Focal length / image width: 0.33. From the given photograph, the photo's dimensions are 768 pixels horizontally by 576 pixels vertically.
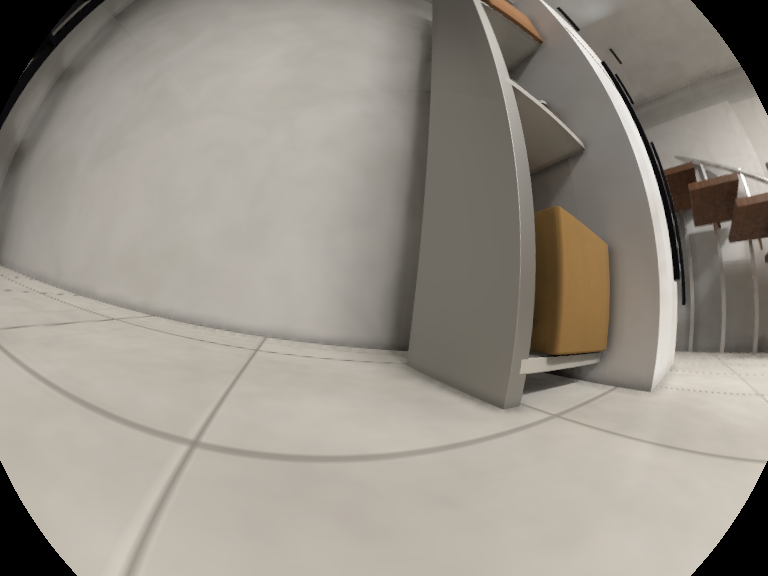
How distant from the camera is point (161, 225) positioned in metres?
0.585

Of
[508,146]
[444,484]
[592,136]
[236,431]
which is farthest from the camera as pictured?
[592,136]

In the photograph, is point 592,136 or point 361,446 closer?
point 361,446

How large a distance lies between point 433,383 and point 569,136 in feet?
2.342

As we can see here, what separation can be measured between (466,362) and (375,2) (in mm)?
2185

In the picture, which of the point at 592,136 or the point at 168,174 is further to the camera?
the point at 168,174

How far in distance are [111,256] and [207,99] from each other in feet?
2.268

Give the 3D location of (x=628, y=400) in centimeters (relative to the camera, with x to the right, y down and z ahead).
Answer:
(43.6, 20.1, 26.8)

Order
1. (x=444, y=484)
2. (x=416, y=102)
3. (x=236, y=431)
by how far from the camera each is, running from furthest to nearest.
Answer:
(x=416, y=102), (x=236, y=431), (x=444, y=484)

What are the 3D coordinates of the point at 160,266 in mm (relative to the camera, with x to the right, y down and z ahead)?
(-710, -68, 583)

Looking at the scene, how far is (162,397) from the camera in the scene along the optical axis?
0.166 meters

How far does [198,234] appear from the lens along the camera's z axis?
63.7 centimetres

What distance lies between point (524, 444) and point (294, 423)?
227 mm

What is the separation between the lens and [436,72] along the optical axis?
26.05 inches

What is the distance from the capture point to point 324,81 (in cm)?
80.4

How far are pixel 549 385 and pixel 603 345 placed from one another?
0.155 metres

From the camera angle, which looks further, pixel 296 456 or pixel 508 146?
pixel 508 146

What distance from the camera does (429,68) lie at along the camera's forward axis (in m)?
1.014

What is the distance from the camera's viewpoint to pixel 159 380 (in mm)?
197

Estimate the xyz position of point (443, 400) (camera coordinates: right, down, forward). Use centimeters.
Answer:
(8.7, 16.5, 34.0)

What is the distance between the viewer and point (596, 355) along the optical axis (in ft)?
1.371

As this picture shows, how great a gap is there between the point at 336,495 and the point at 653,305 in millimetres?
637

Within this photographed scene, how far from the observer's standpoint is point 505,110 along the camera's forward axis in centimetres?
35.6
